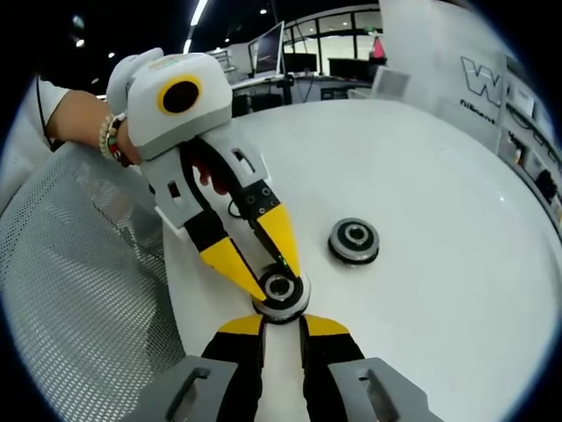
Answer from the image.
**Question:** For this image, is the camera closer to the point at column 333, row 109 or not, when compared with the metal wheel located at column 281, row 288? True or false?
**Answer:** false

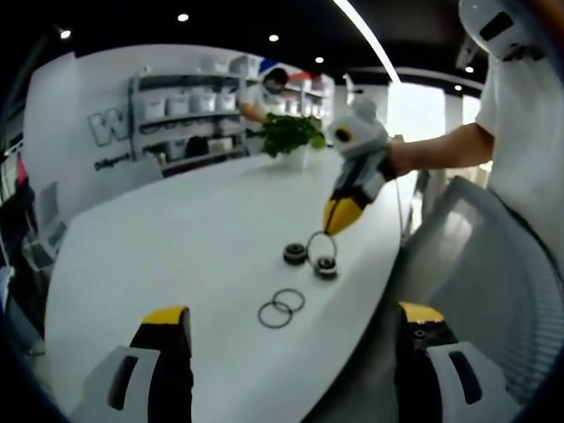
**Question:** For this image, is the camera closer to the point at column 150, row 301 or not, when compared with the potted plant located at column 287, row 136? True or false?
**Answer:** true

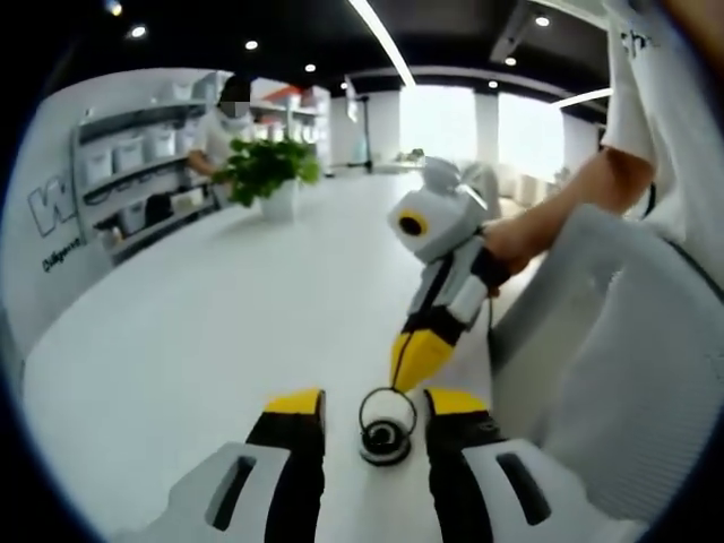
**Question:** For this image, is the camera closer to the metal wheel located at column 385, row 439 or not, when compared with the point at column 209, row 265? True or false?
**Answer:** true

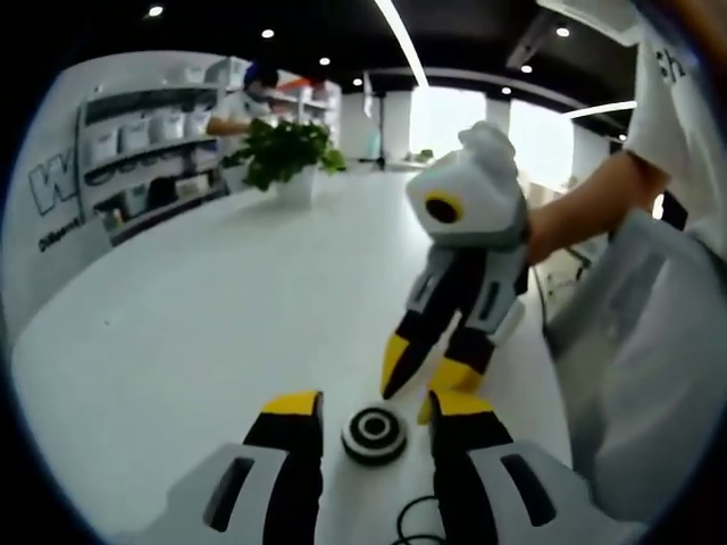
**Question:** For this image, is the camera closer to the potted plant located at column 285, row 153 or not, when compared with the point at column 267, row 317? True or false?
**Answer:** false

